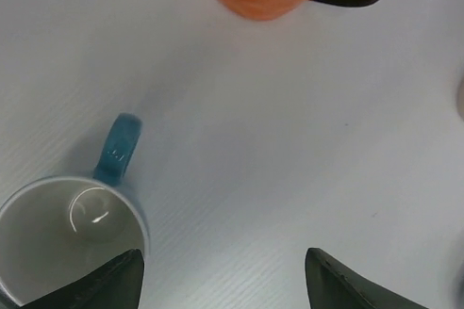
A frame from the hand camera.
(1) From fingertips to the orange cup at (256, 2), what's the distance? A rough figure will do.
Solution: I'd put it at 7 inches.
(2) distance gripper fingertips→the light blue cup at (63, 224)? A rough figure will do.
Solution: The fingertips are 7 inches from the light blue cup at (63, 224).
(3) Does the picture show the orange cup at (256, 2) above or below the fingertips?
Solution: In the picture, the orange cup at (256, 2) is above the fingertips.
